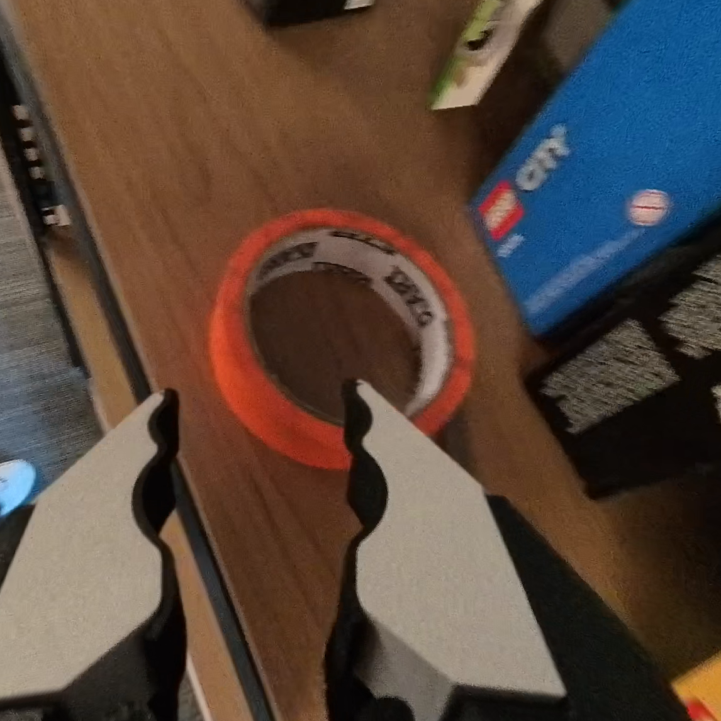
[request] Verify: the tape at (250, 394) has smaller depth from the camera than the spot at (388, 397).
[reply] yep
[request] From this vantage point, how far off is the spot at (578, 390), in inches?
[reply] Estimated at 8 inches.
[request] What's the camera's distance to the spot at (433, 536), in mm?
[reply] Somewhere near 85 millimeters.
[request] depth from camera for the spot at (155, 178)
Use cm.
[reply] It's 21 centimeters away.
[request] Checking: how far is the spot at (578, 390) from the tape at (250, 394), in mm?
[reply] My estimate is 126 millimeters.
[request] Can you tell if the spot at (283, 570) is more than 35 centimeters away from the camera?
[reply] nope
